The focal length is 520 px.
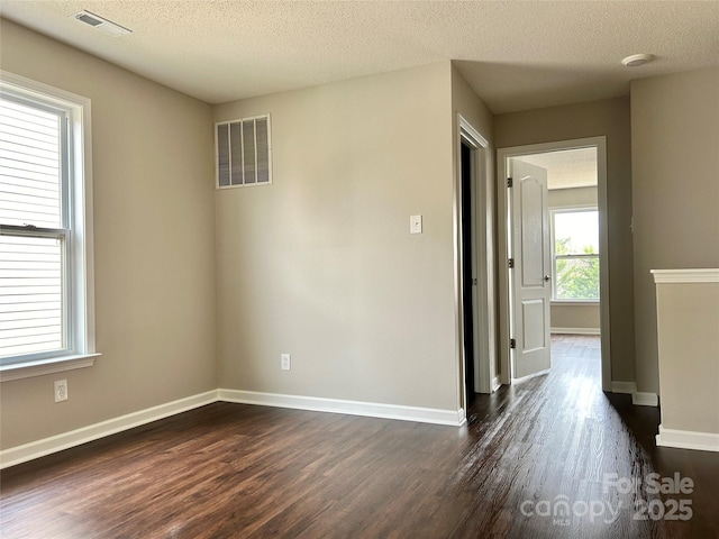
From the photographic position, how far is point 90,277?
125 inches

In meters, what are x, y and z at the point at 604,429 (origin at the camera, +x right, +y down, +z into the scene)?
(1.53, 1.00, 3.23)

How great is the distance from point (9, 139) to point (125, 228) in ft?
2.71

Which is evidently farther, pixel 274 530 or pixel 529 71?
pixel 529 71

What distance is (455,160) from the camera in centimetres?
348

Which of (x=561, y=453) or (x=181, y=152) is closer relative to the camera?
(x=561, y=453)

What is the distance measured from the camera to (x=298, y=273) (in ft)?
12.9

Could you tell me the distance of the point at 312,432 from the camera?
326 centimetres

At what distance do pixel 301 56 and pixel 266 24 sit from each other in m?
0.48

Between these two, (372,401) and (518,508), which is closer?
(518,508)

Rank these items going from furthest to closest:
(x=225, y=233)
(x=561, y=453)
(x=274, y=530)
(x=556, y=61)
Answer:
1. (x=225, y=233)
2. (x=556, y=61)
3. (x=561, y=453)
4. (x=274, y=530)

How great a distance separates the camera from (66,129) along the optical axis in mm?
3145

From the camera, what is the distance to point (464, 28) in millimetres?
2947

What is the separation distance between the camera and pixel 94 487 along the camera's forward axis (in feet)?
7.97

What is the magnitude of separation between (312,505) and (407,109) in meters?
2.55

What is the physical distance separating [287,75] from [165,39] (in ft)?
2.87

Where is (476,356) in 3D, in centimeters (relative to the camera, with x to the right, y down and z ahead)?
(98, 73, 434)

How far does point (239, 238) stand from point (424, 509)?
8.75ft

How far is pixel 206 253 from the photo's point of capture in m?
4.16

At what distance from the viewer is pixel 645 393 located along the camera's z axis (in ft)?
12.6

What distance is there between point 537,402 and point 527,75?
2429 mm

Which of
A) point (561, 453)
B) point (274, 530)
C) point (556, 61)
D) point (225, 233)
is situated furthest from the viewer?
point (225, 233)

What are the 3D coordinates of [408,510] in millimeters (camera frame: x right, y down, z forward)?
(203, 1001, 2148)
